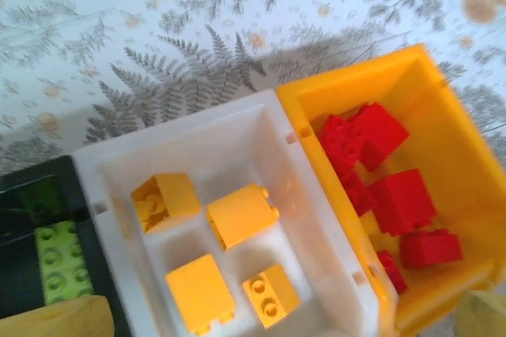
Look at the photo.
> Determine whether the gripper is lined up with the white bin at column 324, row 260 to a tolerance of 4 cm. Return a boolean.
False
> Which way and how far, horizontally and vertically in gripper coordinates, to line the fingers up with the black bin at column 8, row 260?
Left: 17.8 cm / down: 8.3 cm
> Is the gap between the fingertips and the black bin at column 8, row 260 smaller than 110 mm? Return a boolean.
False
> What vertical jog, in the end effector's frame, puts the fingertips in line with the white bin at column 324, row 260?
Down: 7.3 cm
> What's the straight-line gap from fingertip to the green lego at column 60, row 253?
20.2 cm
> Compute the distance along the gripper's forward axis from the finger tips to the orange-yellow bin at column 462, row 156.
16.8 cm
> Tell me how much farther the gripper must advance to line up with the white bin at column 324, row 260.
11.1 cm
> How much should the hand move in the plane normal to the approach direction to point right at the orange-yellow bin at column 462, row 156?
Right: 12.8 cm / down: 2.8 cm
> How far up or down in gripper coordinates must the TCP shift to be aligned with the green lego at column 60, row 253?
Down: 7.7 cm
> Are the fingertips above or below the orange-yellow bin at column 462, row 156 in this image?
Below
